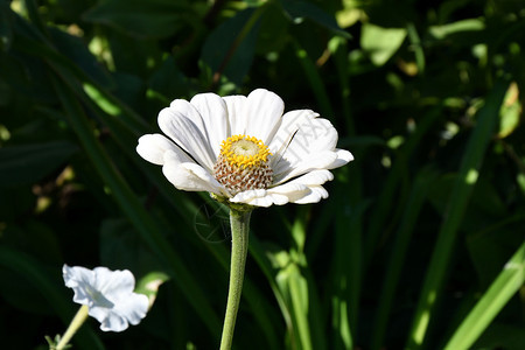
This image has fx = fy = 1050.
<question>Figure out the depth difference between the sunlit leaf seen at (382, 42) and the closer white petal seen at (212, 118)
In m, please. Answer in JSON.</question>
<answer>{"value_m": 0.208}</answer>
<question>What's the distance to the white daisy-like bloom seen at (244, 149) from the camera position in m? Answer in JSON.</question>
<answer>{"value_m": 0.302}</answer>
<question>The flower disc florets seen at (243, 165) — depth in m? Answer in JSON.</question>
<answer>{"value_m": 0.295}</answer>
